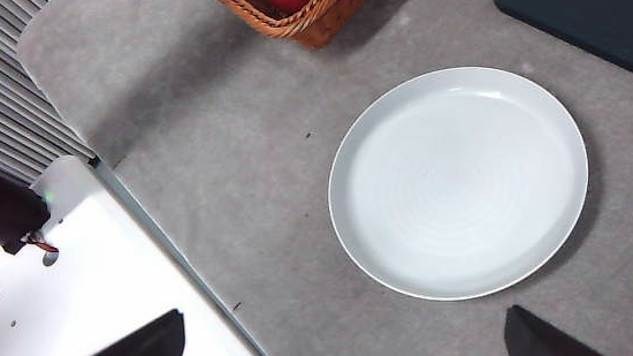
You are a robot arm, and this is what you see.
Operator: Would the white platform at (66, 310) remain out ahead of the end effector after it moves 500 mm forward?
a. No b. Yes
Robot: a. No
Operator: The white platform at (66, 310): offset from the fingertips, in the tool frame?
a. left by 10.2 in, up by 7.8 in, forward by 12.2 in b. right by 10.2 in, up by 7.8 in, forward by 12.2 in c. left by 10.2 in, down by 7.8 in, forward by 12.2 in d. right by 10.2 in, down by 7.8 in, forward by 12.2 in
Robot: c. left by 10.2 in, down by 7.8 in, forward by 12.2 in
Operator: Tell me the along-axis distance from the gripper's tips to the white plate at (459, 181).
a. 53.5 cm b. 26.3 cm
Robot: b. 26.3 cm
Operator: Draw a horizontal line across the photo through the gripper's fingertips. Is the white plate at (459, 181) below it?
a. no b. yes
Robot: a. no
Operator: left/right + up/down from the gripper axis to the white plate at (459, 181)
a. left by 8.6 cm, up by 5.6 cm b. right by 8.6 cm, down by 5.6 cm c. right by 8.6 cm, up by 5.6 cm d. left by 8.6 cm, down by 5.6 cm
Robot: b. right by 8.6 cm, down by 5.6 cm
